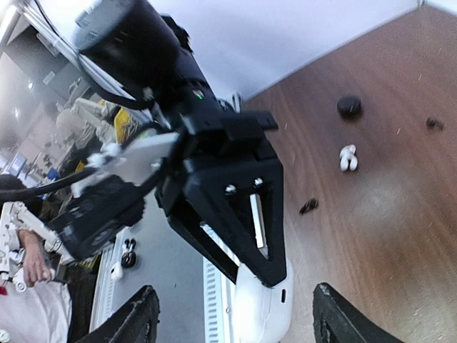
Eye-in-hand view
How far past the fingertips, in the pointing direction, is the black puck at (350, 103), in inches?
The black puck at (350, 103): 14.7 inches.
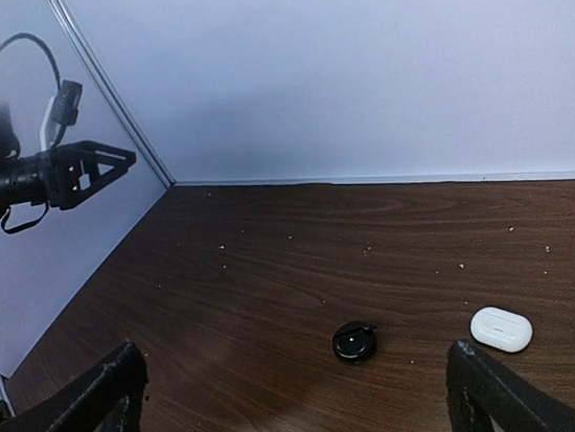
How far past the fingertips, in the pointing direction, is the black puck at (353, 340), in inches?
The black puck at (353, 340): 7.6 inches.
